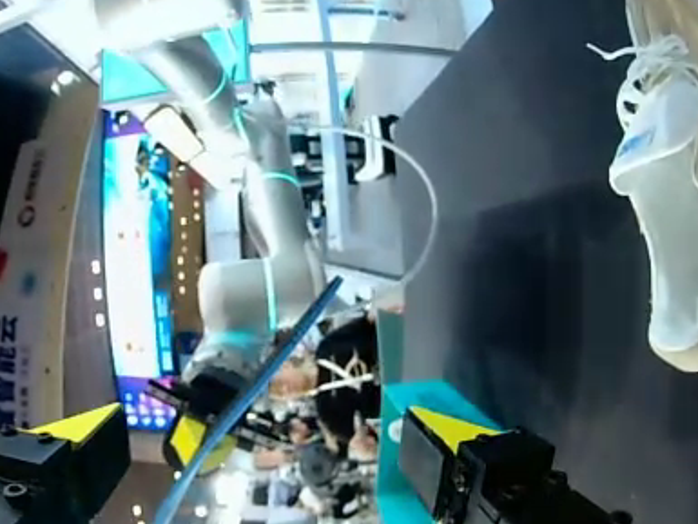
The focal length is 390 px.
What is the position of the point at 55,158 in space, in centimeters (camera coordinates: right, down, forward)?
(-401.8, -151.9, 407.5)

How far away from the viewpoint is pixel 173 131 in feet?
14.023

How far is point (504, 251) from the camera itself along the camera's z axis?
22.33 inches

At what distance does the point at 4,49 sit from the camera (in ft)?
7.805

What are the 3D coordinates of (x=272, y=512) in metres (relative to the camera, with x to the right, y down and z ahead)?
(-1.003, 3.963, 5.067)

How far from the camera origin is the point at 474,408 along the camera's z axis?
64.2cm

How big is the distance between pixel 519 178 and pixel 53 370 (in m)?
5.608

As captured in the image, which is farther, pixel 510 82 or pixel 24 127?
pixel 24 127

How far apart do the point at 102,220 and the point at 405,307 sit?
6.145m

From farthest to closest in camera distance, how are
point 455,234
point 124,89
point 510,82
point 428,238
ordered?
point 124,89, point 428,238, point 455,234, point 510,82

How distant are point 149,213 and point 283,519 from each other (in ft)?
17.924

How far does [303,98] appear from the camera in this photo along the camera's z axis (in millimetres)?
4574

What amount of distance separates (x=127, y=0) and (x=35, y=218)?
17.937ft

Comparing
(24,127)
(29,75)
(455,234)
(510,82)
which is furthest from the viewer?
(24,127)

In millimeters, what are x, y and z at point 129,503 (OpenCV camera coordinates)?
(-3637, 4361, 4992)

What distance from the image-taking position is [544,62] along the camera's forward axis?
399 mm

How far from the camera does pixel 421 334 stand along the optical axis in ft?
3.132

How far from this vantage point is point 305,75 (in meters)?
4.189

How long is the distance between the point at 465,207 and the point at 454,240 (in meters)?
0.082

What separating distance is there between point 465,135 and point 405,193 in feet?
1.302

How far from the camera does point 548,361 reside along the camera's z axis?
451 mm

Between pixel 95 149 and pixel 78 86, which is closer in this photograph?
pixel 78 86

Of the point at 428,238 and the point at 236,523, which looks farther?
the point at 236,523
